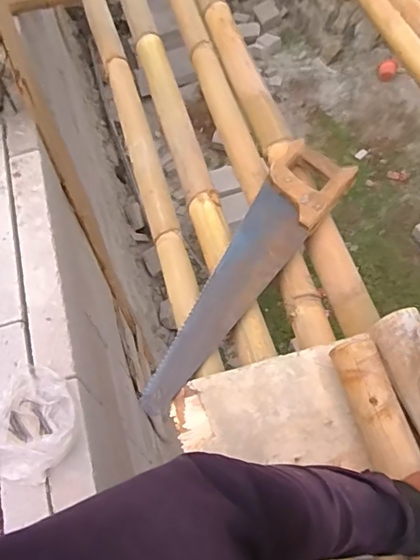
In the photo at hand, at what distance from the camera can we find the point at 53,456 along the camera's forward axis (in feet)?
2.41

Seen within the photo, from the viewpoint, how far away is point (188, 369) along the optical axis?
0.68 meters

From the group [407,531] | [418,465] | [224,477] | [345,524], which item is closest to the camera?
[224,477]

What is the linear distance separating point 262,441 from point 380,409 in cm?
14.9

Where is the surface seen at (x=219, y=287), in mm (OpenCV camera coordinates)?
(13, 12, 738)

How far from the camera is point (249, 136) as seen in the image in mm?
953

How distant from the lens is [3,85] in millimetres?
1283

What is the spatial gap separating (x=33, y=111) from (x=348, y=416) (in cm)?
106.9

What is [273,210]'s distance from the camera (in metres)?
0.80

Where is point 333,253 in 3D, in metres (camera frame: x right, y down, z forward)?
(0.189, -0.039, 0.763)

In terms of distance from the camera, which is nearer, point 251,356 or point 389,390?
point 389,390

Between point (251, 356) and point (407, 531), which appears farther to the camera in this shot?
point (251, 356)

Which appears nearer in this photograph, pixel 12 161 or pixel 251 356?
pixel 251 356

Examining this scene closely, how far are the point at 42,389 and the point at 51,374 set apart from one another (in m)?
0.03

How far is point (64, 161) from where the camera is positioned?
4.852 feet

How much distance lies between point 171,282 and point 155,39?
2.048 feet

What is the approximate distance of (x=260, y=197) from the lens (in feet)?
2.70

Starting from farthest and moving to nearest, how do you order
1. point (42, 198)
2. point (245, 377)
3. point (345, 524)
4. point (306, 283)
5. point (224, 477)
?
point (42, 198), point (306, 283), point (245, 377), point (345, 524), point (224, 477)

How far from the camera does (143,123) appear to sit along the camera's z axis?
980 millimetres

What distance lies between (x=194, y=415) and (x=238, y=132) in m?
0.56

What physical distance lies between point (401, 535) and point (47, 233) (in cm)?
86.1

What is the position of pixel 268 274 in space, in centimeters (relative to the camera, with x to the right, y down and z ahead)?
(8.7, -0.7, 73.9)

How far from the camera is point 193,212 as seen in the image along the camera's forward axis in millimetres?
850
